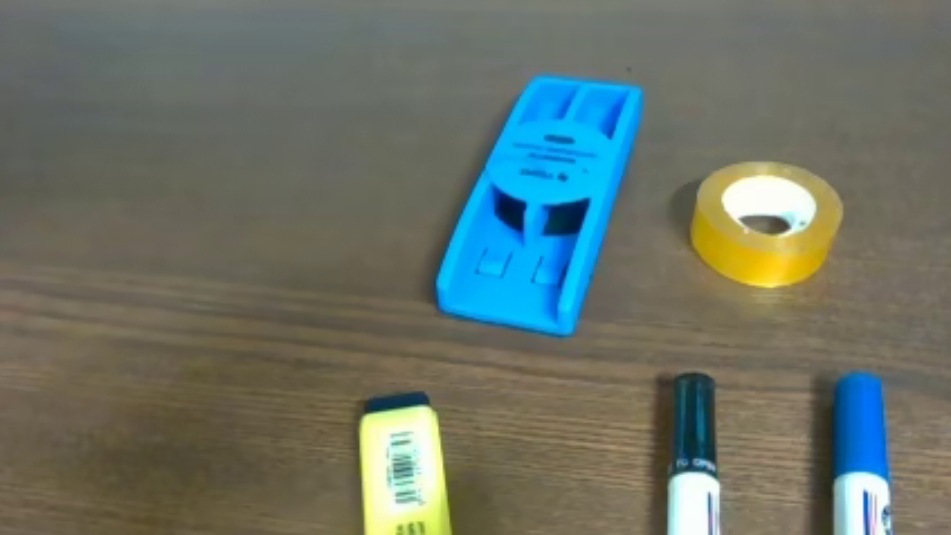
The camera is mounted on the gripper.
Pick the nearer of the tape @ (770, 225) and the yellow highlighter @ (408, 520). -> It's the yellow highlighter.
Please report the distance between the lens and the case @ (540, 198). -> About 28.5 centimetres from the camera.
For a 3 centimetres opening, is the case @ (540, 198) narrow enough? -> No
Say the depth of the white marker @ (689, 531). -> 20.8 centimetres.
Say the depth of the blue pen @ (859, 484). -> It's about 21.3 centimetres away.
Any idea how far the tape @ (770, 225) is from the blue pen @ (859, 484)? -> Around 12.7 centimetres.
